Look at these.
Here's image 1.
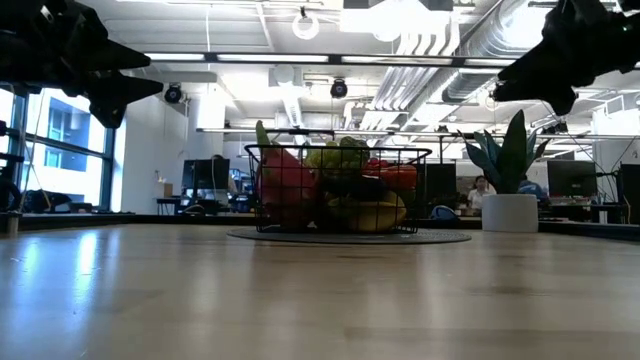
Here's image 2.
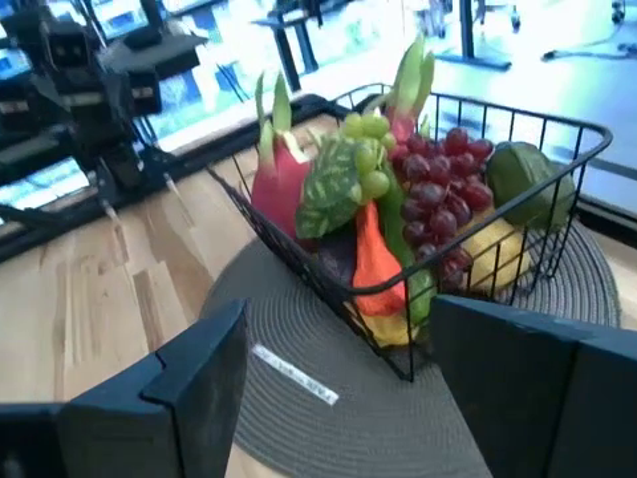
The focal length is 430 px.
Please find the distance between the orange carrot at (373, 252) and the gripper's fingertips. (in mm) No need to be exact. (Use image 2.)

191

